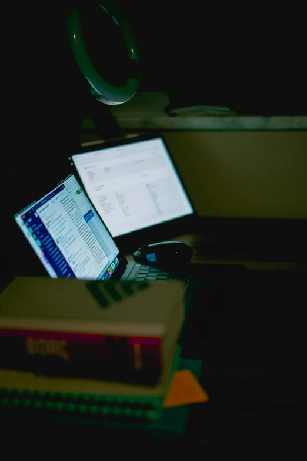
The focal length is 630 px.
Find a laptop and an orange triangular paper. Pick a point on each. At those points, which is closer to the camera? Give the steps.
Laptop: pixel (79, 238), depth ~ 110.9 cm
Orange triangular paper: pixel (184, 390), depth ~ 91.2 cm
Comparison: 91.2 < 110.9
Answer: orange triangular paper
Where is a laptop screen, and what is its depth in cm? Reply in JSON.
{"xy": [133, 185], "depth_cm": 142.0}
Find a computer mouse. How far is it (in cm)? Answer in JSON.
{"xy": [163, 253], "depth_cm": 126.0}
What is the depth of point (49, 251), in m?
1.016
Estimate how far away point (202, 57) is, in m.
1.613
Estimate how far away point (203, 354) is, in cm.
100.8
